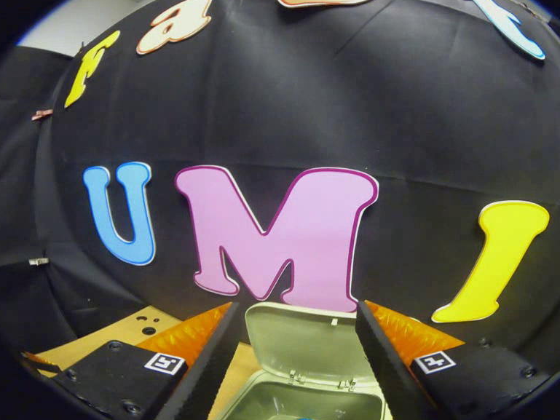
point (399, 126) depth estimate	0.266 meters
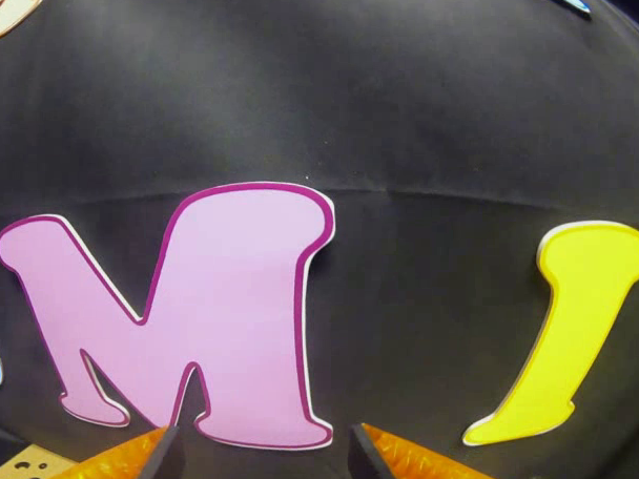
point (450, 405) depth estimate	0.270 meters
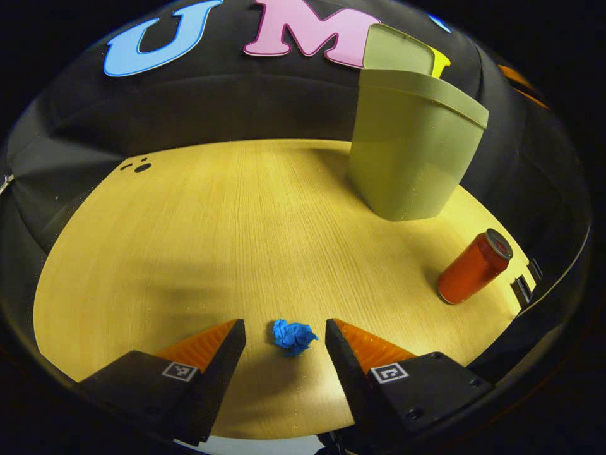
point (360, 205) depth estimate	0.348 meters
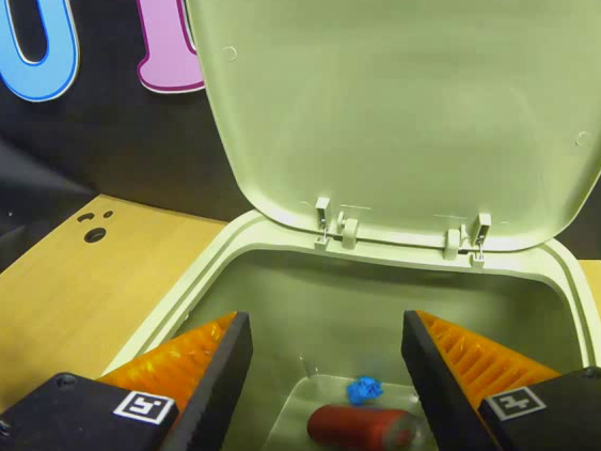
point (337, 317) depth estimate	0.270 meters
